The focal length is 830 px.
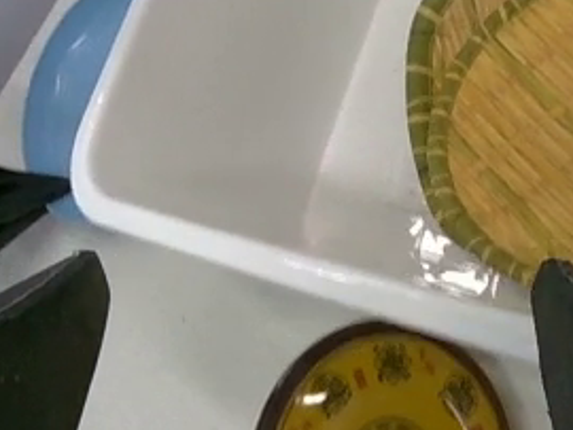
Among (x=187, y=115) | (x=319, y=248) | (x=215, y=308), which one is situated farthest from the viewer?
(x=215, y=308)

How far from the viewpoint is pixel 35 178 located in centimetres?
61.9

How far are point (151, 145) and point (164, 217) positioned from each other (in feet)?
0.247

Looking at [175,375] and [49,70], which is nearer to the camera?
[175,375]

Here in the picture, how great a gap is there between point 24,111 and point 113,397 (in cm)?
26.6

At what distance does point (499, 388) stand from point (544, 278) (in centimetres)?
27.3

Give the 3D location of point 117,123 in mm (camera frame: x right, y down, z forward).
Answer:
(-76, -42, 384)

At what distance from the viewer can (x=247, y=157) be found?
0.445m

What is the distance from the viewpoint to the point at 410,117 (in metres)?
0.412

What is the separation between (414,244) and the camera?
1.423ft

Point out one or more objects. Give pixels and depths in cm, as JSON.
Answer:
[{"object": "plastic bin", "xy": [291, 5], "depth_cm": 45.0}]

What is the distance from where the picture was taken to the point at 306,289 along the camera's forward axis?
282 millimetres

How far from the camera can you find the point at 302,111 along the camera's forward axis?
0.469m

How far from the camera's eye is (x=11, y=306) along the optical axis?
0.118 meters

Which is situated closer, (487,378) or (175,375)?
(487,378)

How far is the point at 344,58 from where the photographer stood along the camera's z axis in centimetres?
48.5

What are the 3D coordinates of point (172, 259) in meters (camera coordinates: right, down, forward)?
(-0.075, 0.029, 0.566)

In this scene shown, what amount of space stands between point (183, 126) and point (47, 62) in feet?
1.075
